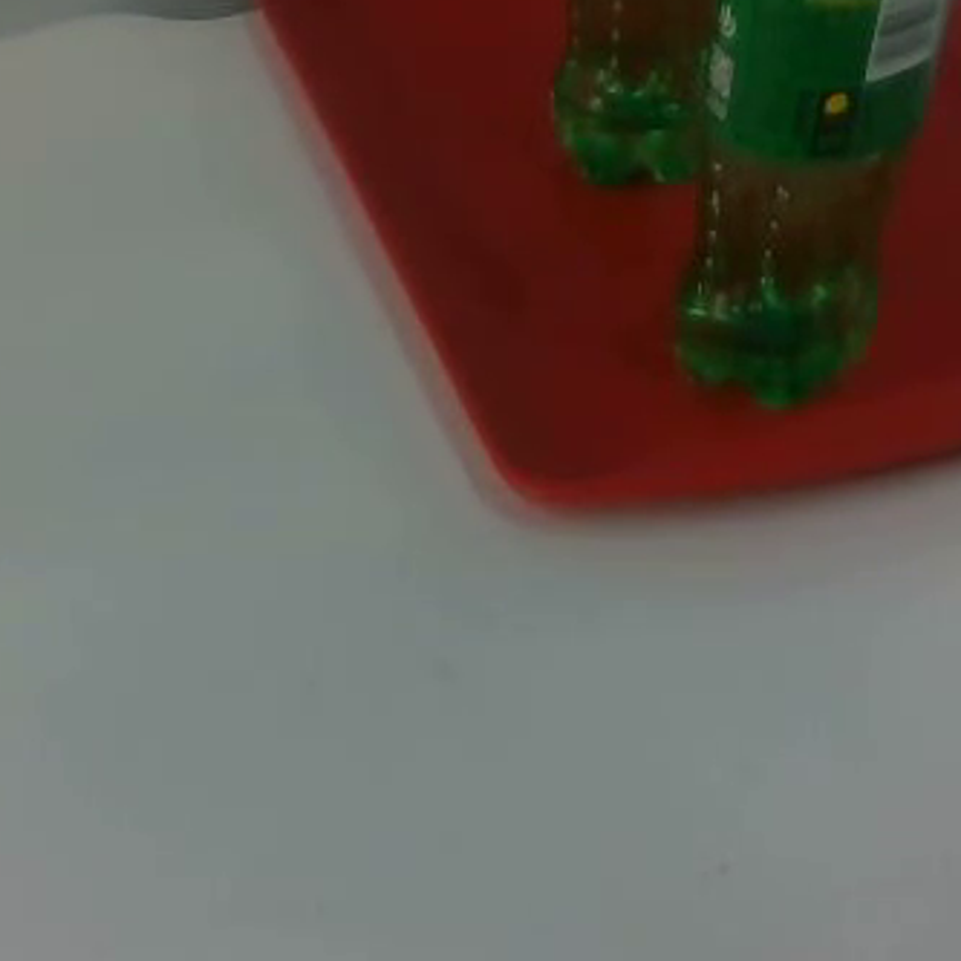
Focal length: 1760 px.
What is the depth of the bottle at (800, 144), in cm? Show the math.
Physical size ≈ 5.4 cm
Opposite edges: (712, 128), (902, 163)
Apparent size = sqrt((902 - 712)^2 + (163 - 128)^2) = 193 px
Depth = focal length * physical size / apparent size = 1760 * 5.4 / 193 = 49.2 cm
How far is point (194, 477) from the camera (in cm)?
57.0
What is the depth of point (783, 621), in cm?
51.4
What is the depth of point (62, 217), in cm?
66.4
